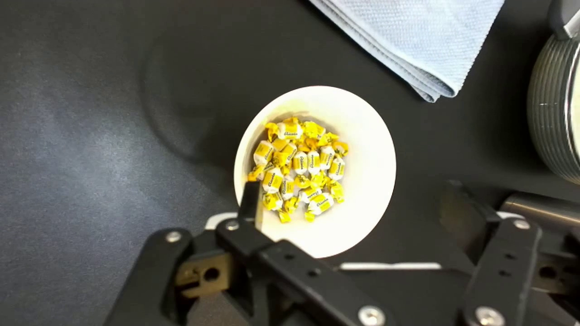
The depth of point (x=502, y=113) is 47.9 centimeters.
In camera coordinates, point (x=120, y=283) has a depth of 33.7 centimeters.
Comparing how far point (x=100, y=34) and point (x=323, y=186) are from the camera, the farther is point (x=323, y=186).
